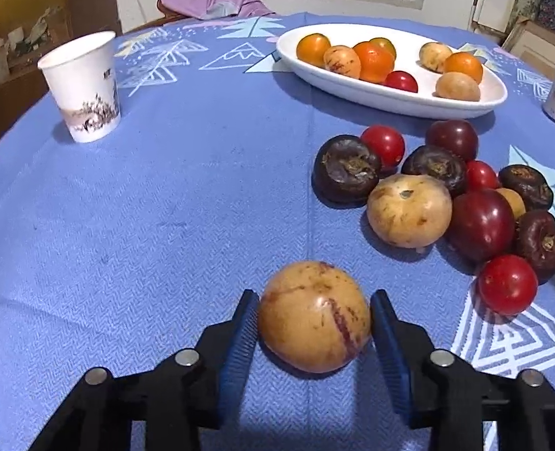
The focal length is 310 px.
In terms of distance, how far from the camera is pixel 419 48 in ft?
1.147

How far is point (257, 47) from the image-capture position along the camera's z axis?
371 millimetres

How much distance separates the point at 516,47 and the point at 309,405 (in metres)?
1.713

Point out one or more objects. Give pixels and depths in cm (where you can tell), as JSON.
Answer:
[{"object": "tan round fruit", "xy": [313, 317], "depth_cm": 10.1}, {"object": "white oval plate", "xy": [496, 96]}, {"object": "paper cup", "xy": [83, 87], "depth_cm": 20.1}]

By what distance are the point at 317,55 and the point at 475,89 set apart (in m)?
0.161

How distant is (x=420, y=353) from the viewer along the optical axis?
0.250 ft

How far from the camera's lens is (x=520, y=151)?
8.95 inches

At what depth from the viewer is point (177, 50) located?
0.382m

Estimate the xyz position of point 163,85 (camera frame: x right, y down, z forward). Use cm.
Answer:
(-12.8, -15.0, 30.2)

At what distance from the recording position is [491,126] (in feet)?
0.831

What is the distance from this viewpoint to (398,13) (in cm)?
112.2

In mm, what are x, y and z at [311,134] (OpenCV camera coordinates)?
(25, -69, 230)

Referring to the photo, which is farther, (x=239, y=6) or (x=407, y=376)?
(x=239, y=6)

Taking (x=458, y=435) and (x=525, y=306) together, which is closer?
(x=458, y=435)

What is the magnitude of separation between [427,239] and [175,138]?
0.637 ft

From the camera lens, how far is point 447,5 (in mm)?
1056

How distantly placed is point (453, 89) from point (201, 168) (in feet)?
0.768

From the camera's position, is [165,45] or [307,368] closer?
[307,368]
